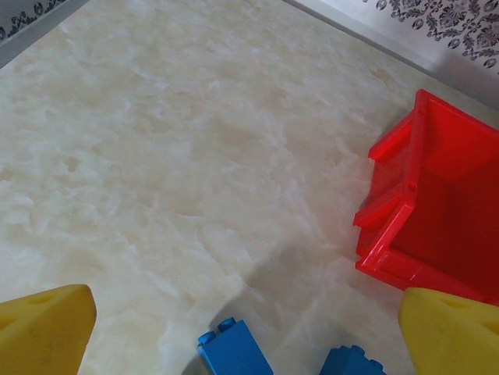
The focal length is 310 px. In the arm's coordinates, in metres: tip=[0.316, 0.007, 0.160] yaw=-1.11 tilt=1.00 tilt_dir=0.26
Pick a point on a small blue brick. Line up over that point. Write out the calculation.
Small blue brick: pixel (231, 351)
Where the gripper would land: (183, 336)
Offset right in the picture ≈ 0.027 m
Offset up in the picture ≈ -0.010 m
Picture right, in the arm's axes = (cos(yaw), sin(yaw)) = (cos(-1.11), sin(-1.11)) = (0.445, -0.896)
Picture up, in the arm's axes = (-sin(yaw), cos(yaw)) = (0.896, 0.445)
Move = offset right × picture right + offset up × picture up = 0.027 × (0.445, -0.896) + (-0.010) × (0.896, 0.445) = (0.003, -0.029) m
Target = tip + move = (0.316, 0.007) + (0.003, -0.029) = (0.319, -0.022) m
Distance to move = √(0.003² + (-0.029)²) = 0.029 m
Lined up to begin with (within 0.02 m)? 0.029 ≥ 0.02, so no
